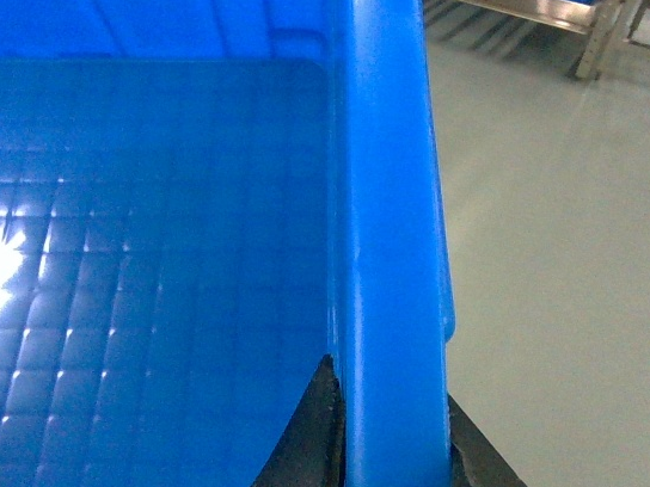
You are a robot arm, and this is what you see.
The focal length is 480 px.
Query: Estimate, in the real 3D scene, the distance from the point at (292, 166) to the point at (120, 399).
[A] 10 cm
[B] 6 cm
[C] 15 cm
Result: C
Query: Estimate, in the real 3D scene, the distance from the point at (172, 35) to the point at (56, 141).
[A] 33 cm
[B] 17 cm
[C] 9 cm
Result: C
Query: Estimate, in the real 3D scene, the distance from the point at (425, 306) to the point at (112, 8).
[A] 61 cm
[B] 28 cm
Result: B
